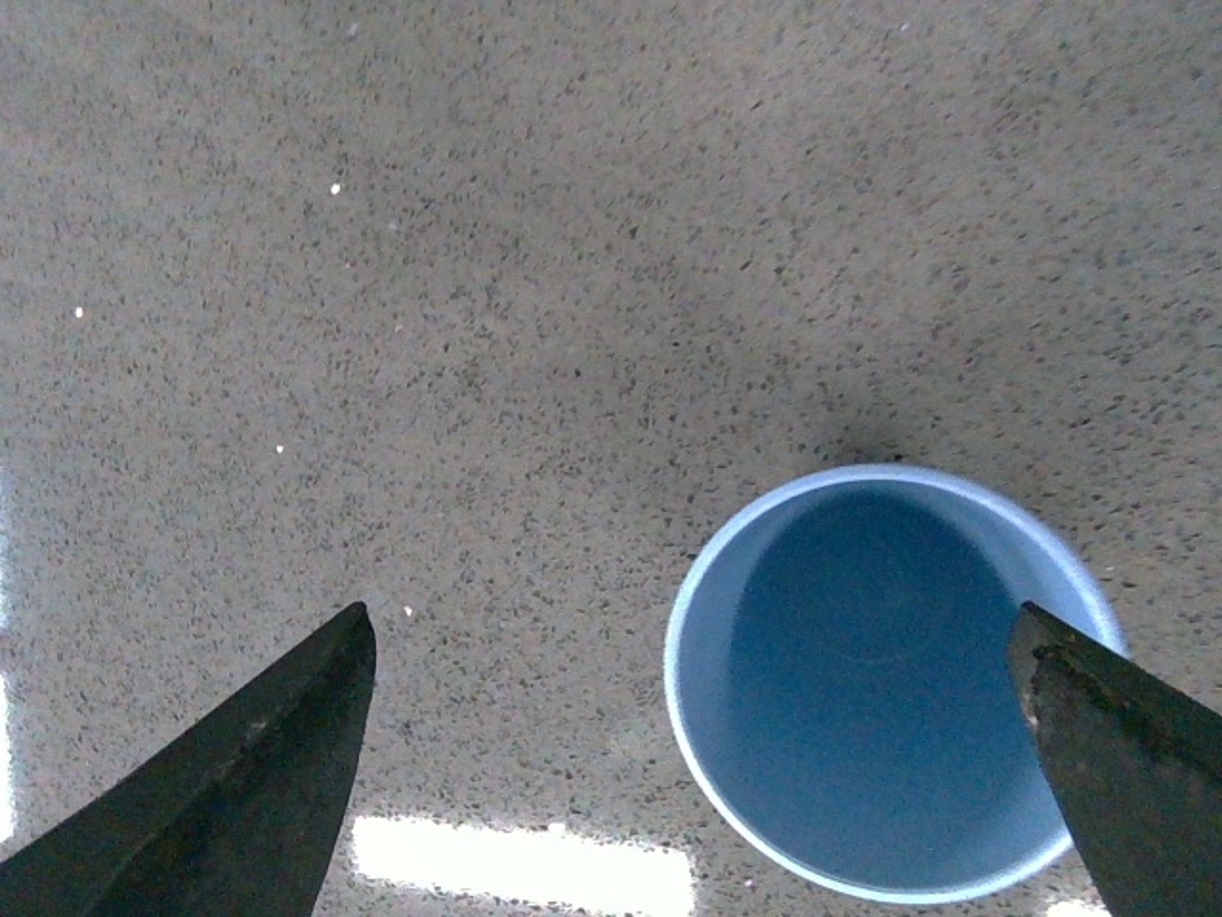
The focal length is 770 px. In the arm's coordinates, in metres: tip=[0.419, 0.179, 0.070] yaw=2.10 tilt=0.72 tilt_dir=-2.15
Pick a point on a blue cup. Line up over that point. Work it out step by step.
Blue cup: at (854, 619)
Where the gripper would land: (799, 590)
Error right in the picture ≈ 0.017 m
Error up in the picture ≈ -0.009 m
Picture right, in the arm's axes = (cos(yaw), sin(yaw)) = (cos(2.10), sin(2.10)) = (-0.505, 0.863)
Picture up, in the arm's axes = (-sin(yaw), cos(yaw)) = (-0.863, -0.505)
Move = error right · picture right + error up · picture up = 0.017 · (-0.505, 0.863) + (-0.009) · (-0.863, -0.505) = (-0.001, 0.019) m
Target = tip + move = (0.419, 0.179) + (-0.001, 0.019) = (0.418, 0.198) m
Distance to move = √((-0.001)² + 0.019²) = 0.019 m
Lined up to begin with (within 0.02 m)? 0.019 < 0.02, so yes
